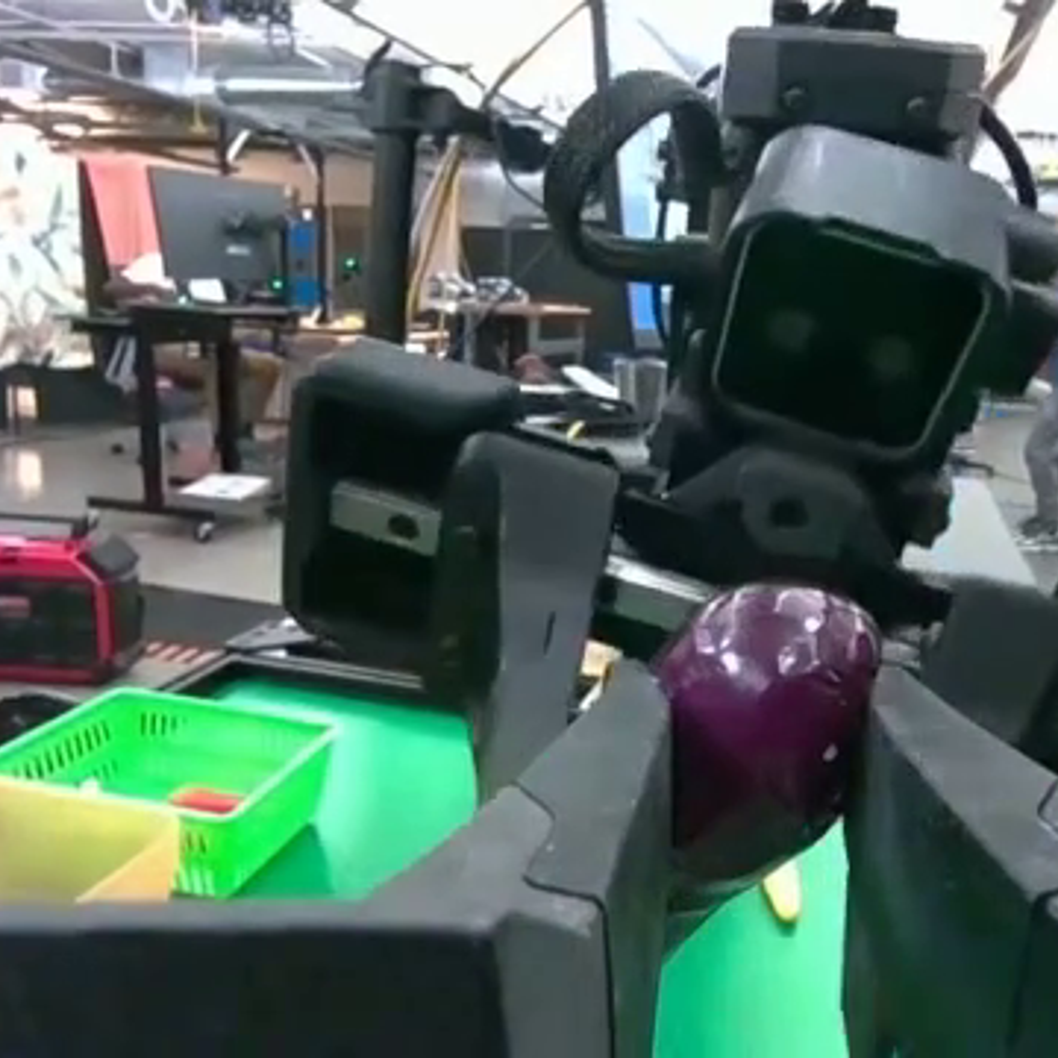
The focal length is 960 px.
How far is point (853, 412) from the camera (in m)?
0.18
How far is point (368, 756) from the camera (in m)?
0.63
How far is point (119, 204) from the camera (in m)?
3.61
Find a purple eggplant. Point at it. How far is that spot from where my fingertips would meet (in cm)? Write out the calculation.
Where the fingertips would meet: at (757, 704), depth: about 11.0 cm
Purple eggplant: at (765, 715), depth: about 9.2 cm
Ahead = object depth - fingertip depth = 9.2 - 11.0 = -1.8 cm
Right of the fingertips: about -0.1 cm
Down from the fingertips: about -0.2 cm
Distance = sqrt(ahead^2 + right^2 + down^2) = sqrt((-1.8)^2 + (-0.1)^2 + (-0.2)^2) = 1.8 cm
